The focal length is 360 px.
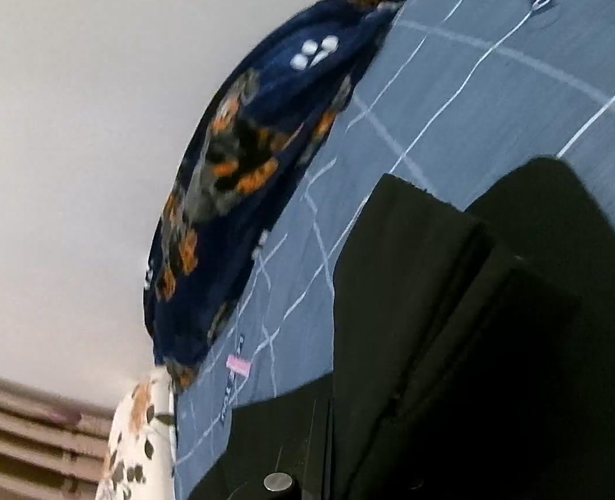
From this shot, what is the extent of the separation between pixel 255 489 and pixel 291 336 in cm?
29.7

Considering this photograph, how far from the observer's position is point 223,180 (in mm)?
494

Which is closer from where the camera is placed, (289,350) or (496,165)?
(496,165)

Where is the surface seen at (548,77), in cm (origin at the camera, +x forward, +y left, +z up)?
(17.2, -14.7, 12.0)

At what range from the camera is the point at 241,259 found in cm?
53.9

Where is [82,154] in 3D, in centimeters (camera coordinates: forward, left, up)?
(60.3, 45.1, 21.3)

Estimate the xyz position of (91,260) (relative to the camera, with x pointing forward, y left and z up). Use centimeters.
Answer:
(75.3, 52.0, -0.1)

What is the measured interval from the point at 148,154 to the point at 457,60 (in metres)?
0.564

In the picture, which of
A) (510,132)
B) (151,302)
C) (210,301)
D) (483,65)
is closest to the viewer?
(510,132)

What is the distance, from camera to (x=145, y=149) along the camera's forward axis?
0.623 meters

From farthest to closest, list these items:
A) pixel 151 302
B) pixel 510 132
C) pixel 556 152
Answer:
pixel 151 302, pixel 510 132, pixel 556 152

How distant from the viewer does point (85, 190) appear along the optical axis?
649 mm

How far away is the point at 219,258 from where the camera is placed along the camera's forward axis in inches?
21.24

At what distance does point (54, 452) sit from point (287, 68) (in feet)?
4.341

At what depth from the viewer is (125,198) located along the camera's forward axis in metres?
0.676

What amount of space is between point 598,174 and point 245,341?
45.8 cm

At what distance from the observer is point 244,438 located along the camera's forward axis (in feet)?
1.126

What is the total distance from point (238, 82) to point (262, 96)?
0.093 m

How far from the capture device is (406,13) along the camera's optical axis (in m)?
0.403

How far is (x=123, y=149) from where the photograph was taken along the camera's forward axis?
615mm

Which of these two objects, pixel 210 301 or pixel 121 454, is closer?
pixel 210 301

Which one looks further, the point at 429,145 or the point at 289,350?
the point at 289,350

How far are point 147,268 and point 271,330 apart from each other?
0.492 meters
